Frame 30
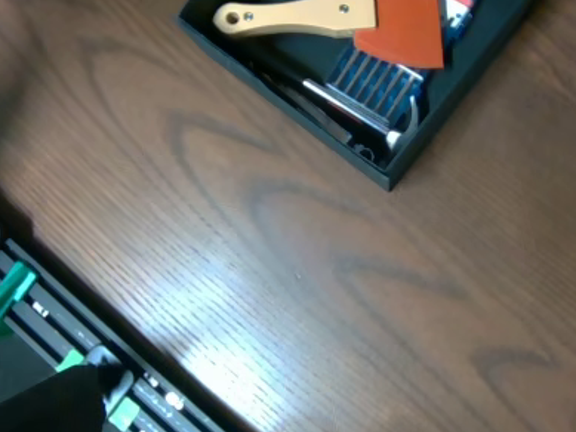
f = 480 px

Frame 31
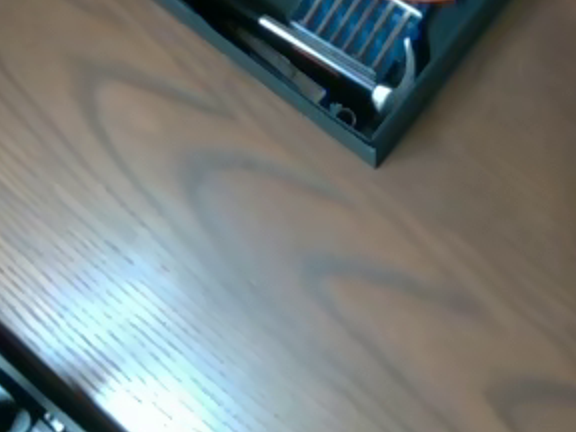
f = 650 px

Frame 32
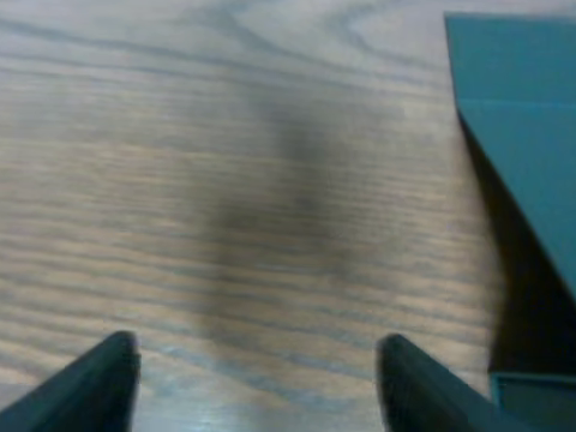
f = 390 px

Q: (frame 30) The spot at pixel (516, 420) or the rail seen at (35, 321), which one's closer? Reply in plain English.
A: Of the two, the rail seen at (35, 321) and the spot at pixel (516, 420), the one nearest the camera is the spot at pixel (516, 420).
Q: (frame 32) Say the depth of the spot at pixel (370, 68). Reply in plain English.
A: The photo places the spot at pixel (370, 68) at a depth of 0.269 meters.
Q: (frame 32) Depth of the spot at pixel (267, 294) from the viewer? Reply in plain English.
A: The distance from the camera to the spot at pixel (267, 294) is 0.214 meters.
